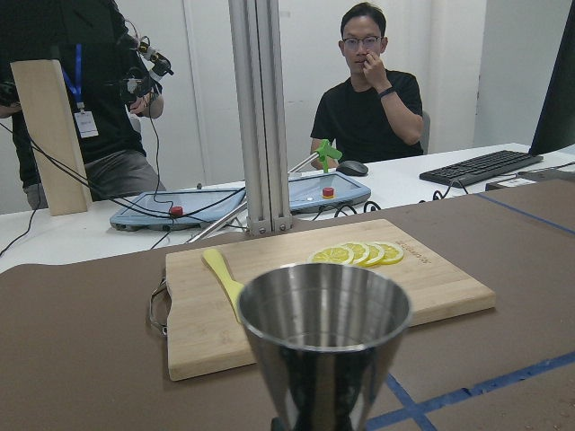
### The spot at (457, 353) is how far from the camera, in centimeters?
Estimated at 37.4 centimeters.

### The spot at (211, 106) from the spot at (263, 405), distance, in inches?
My estimate is 90.7 inches.

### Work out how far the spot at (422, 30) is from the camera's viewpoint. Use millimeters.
It's about 2401 millimeters away.

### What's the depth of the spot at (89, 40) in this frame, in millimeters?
I'd say 1025 millimeters.

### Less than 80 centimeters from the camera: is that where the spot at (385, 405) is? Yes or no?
Yes.

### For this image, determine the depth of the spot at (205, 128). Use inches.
97.4 inches or so.

